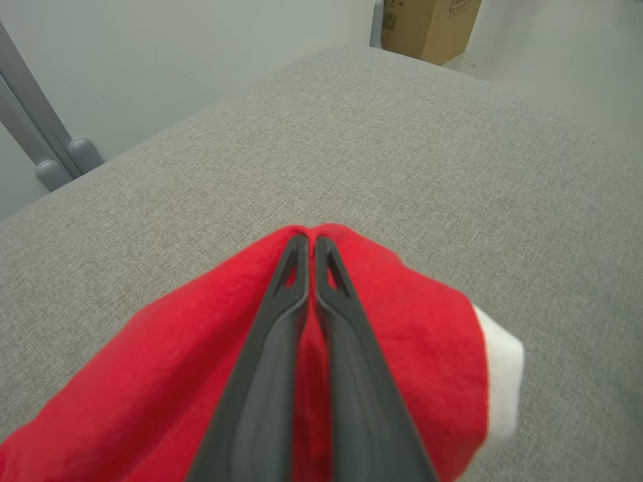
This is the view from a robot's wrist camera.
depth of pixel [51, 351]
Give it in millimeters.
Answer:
It's 174 mm away.
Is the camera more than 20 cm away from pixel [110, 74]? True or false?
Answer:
true
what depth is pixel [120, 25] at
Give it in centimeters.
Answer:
Somewhere near 46.5 cm.
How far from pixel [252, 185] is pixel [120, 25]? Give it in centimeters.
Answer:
Estimated: 43.7 cm.
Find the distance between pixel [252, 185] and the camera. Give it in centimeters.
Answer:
About 26.3 cm.
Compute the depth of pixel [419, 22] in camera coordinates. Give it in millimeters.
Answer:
It's 936 mm away.
